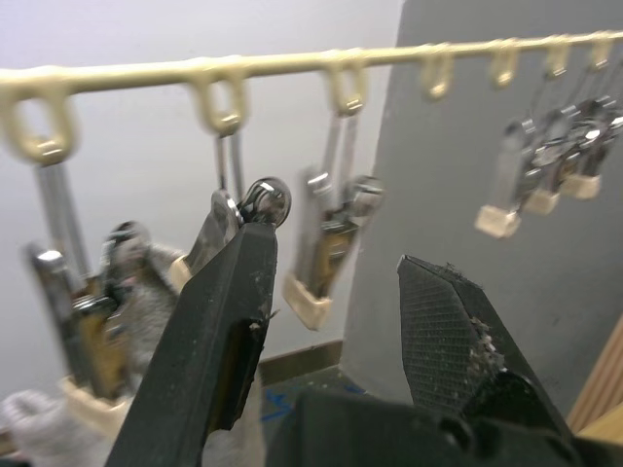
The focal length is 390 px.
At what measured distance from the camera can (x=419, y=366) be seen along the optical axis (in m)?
0.08

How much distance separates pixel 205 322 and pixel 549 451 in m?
0.05

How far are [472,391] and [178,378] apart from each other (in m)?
0.05

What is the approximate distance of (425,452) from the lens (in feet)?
0.15

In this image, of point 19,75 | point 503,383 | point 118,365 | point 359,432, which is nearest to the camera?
point 359,432

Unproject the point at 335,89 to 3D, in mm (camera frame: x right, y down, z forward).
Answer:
(10, -60, 161)

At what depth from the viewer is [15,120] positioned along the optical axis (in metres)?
0.10

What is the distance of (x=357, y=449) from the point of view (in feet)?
0.14

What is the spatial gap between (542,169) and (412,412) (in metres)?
0.21

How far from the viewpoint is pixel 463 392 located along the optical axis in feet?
0.23

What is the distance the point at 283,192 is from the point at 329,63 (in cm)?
5.6

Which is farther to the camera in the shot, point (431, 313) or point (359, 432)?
point (431, 313)

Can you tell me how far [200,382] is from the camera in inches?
2.14

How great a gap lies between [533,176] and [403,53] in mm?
105

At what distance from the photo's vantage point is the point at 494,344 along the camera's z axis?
0.07 meters

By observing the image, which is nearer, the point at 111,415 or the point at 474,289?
the point at 474,289

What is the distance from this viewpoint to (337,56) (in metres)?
0.15

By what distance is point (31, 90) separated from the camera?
0.279 feet

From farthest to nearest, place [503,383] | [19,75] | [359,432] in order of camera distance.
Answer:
1. [19,75]
2. [503,383]
3. [359,432]

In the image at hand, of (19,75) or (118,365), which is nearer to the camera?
(19,75)

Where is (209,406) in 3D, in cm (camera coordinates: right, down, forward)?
(-1.4, 2.4, 5.2)

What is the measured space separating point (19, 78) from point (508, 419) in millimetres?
133

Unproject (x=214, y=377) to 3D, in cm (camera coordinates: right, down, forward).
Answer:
(-1.4, 2.1, 5.6)
